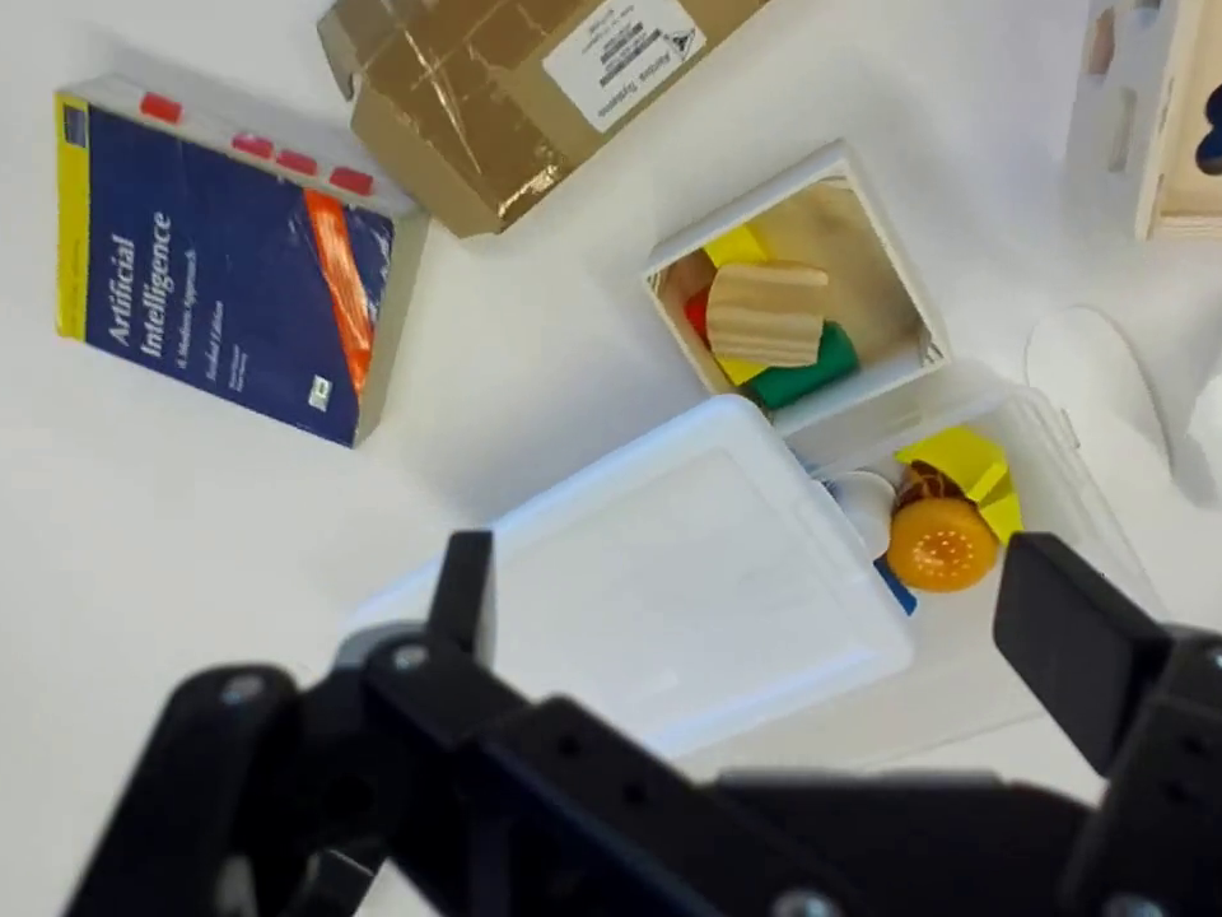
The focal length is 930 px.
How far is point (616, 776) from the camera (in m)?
0.087
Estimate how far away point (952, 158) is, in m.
0.531
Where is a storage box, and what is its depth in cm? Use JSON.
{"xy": [976, 668], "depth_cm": 66.7}
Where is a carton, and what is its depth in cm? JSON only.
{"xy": [471, 113], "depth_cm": 52.2}
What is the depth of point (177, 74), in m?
0.624
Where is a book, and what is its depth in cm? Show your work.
Pixel: (217, 268)
Opposite edges: (60, 195), (401, 324)
Span in pixels = √((401 − 60)² + (324 − 195)²) = 365 px
Actual span ≈ 24.6 cm
Depth = focal length × actual span / span in pixels = 930 × 24.6 / 365 = 62.7 cm
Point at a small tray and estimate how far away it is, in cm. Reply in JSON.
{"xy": [867, 268], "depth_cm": 56.2}
